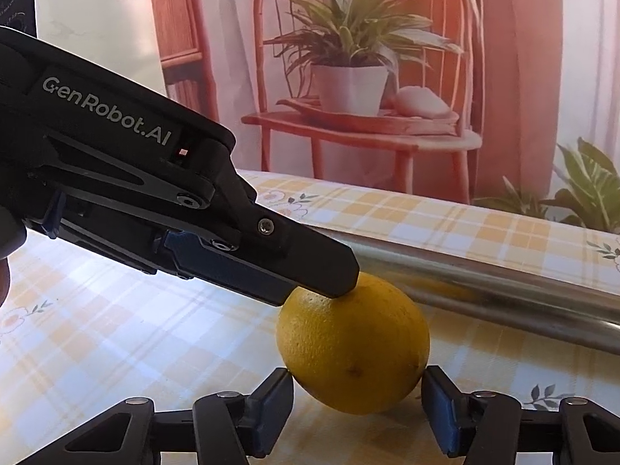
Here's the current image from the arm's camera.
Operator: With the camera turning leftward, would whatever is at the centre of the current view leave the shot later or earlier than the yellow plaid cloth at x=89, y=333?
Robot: earlier
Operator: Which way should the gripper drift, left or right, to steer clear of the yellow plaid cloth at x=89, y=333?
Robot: right
